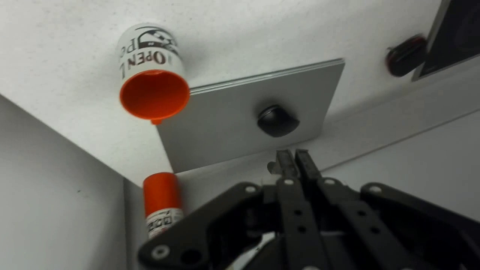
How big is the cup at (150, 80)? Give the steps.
Physical size: about 12.7 cm
Edge pixels: (136, 25), (161, 120)
Size in pixels = sqrt((161 - 136)^2 + (120 - 25)^2) = 98 px
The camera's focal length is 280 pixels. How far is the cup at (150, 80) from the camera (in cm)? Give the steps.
Distance from the camera = focal length * physical size / size in pixels = 280 * 12.7 / 98 = 36.3 cm
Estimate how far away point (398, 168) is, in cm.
60.7
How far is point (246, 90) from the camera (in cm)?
49.3
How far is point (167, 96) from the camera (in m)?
0.362
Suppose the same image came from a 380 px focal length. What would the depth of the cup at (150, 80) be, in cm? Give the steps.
Distance from the camera = focal length * physical size / size in pixels = 380 * 12.7 / 98 = 49.2 cm
